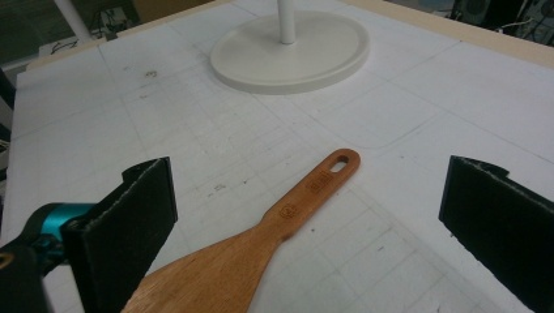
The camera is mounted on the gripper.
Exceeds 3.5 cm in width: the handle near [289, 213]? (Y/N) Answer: N
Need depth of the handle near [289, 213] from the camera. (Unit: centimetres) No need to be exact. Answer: Seen from the camera, the handle near [289, 213] lies at a depth of 20 cm.
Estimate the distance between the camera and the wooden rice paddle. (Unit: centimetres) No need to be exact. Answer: The camera's distance to the wooden rice paddle comes out to 17 cm.
